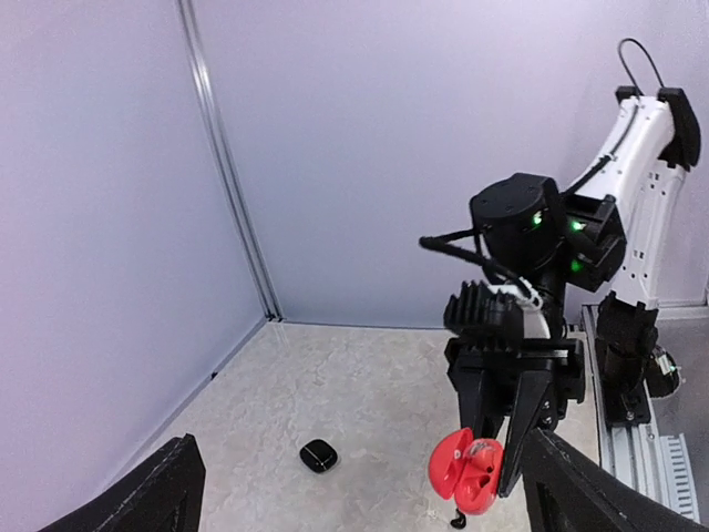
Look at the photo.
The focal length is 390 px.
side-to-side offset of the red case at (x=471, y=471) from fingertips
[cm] Looks like 6.7 centimetres to the right.
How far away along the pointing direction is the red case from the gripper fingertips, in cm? Something like 6.5 centimetres.
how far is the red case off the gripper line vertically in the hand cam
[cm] Move 10.8 centimetres down.
